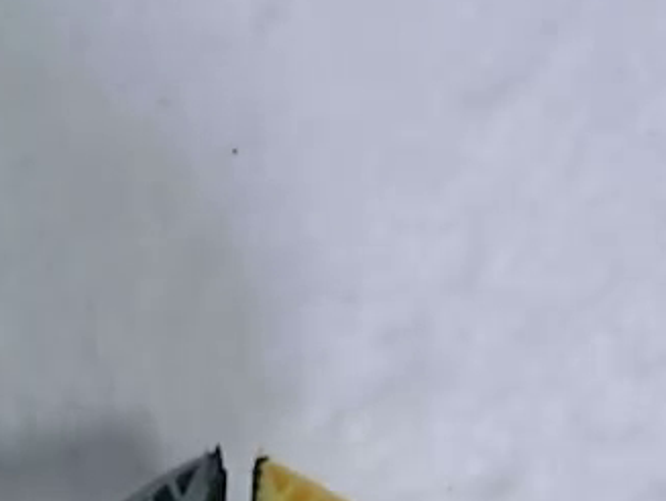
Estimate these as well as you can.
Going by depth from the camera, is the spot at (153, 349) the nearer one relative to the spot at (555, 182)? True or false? true
